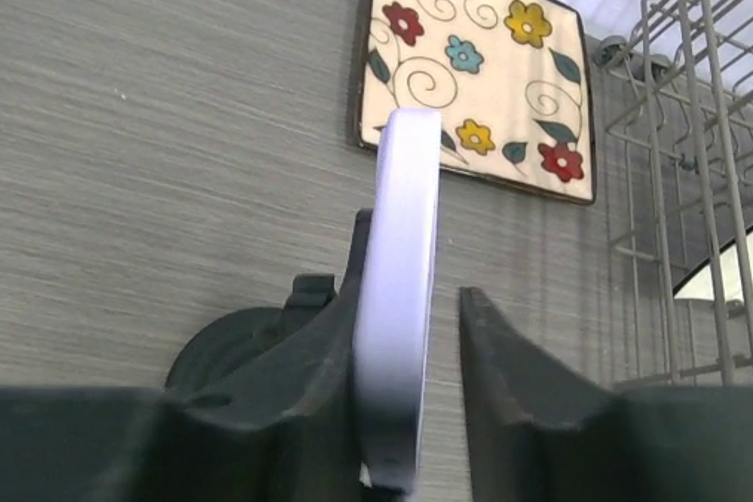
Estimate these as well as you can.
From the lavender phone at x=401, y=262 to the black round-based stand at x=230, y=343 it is 25.4 cm.
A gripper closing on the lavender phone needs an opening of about 1.3 cm.
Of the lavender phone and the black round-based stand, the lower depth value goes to the lavender phone.
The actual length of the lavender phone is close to 7.9 cm.
